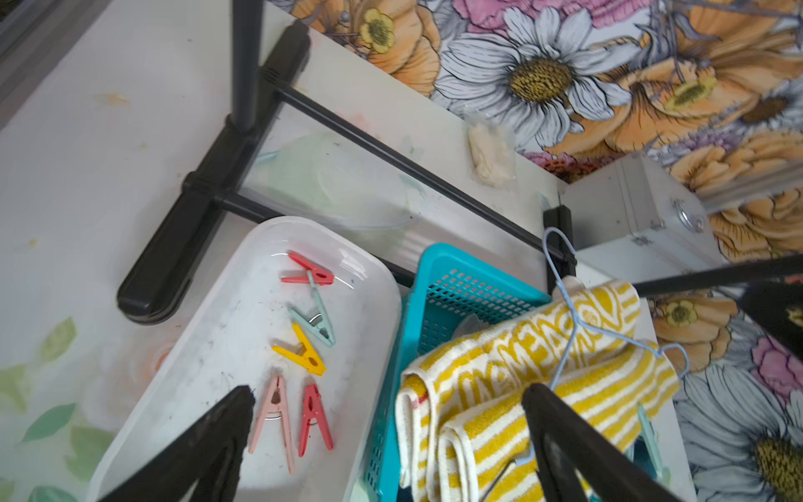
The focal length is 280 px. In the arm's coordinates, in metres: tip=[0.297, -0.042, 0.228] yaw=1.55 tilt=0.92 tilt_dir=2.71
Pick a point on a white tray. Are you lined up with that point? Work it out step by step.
White tray: at (221, 356)
Where the gripper would land, going straight down: (288, 370)
Gap right in the picture ~ -0.059 m
Gap up in the picture ~ 0.012 m
Picture right, in the arm's axes = (cos(yaw), sin(yaw)) = (cos(1.55), sin(1.55)) = (0.021, 1.000)
Picture up, in the arm's axes = (-sin(yaw), cos(yaw)) = (-1.000, 0.021)
Move = gap right * picture right + gap up * picture up = -0.059 * (0.021, 1.000) + 0.012 * (-1.000, 0.021) = (-0.013, -0.059) m
New position = tip + move = (0.297, -0.042) + (-0.013, -0.059) = (0.284, -0.101) m
Length of the move = sqrt((-0.013)**2 + (-0.059)**2) = 0.060 m
Lined up (within 0.02 m)? 0.060 >= 0.02, so no
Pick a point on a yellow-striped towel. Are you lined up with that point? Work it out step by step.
Yellow-striped towel: at (461, 422)
Where the gripper would land, going straight down: (288, 370)
Gap right in the picture ~ 0.105 m
Gap up in the picture ~ -0.030 m
Picture right, in the arm's axes = (cos(yaw), sin(yaw)) = (cos(1.55), sin(1.55)) = (0.021, 1.000)
Picture up, in the arm's axes = (-sin(yaw), cos(yaw)) = (-1.000, 0.021)
Move = gap right * picture right + gap up * picture up = 0.105 * (0.021, 1.000) + (-0.030) * (-1.000, 0.021) = (0.032, 0.104) m
New position = tip + move = (0.297, -0.042) + (0.032, 0.104) = (0.329, 0.062) m
Length of the move = sqrt(0.032**2 + 0.104**2) = 0.109 m
Lined up (within 0.02 m)? 0.109 >= 0.02, so no
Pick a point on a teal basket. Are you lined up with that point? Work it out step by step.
Teal basket: at (458, 286)
Where the gripper would land, going straight down: (288, 370)
Gap right in the picture ~ 0.169 m
Gap up in the picture ~ 0.084 m
Picture right, in the arm's axes = (cos(yaw), sin(yaw)) = (cos(1.55), sin(1.55)) = (0.021, 1.000)
Picture up, in the arm's axes = (-sin(yaw), cos(yaw)) = (-1.000, 0.021)
Move = gap right * picture right + gap up * picture up = 0.169 * (0.021, 1.000) + 0.084 * (-1.000, 0.021) = (-0.080, 0.171) m
New position = tip + move = (0.297, -0.042) + (-0.080, 0.171) = (0.217, 0.129) m
Length of the move = sqrt((-0.080)**2 + 0.171**2) = 0.189 m
Lined up (within 0.02 m)? 0.189 >= 0.02, so no
